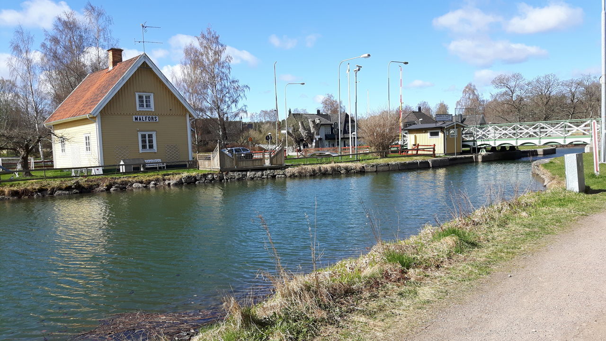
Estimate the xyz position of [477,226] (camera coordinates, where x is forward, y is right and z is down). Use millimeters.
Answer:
(9234, 3719, 1193)

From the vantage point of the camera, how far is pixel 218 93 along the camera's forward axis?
47812mm

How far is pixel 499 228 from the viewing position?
347 inches

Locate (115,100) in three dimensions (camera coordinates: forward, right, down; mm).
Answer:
(29203, -12590, -4696)

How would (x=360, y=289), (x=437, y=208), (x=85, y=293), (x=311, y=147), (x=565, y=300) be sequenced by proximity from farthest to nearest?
(x=311, y=147)
(x=437, y=208)
(x=85, y=293)
(x=360, y=289)
(x=565, y=300)

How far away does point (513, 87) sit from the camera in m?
75.2

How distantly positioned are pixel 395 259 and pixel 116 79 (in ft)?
91.2

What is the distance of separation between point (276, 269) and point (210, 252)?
9.52 feet

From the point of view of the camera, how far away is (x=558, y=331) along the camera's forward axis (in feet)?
13.8

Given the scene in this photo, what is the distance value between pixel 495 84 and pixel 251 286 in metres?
78.6

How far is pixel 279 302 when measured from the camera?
18.0 ft

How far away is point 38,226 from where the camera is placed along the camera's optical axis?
49.3 feet

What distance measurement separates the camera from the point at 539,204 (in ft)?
36.4

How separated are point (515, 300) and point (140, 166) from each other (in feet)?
90.8

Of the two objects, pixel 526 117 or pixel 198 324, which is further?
pixel 526 117

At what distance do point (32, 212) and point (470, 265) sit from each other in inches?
702

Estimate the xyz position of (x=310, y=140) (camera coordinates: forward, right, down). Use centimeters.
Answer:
(6756, 114, -468)

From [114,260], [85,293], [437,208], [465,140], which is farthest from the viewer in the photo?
[465,140]

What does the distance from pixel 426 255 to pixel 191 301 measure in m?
4.09

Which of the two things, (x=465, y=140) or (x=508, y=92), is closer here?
(x=465, y=140)

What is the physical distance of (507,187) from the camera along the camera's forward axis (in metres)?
20.1

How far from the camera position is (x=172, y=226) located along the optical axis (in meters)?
14.4

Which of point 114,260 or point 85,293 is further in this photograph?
point 114,260
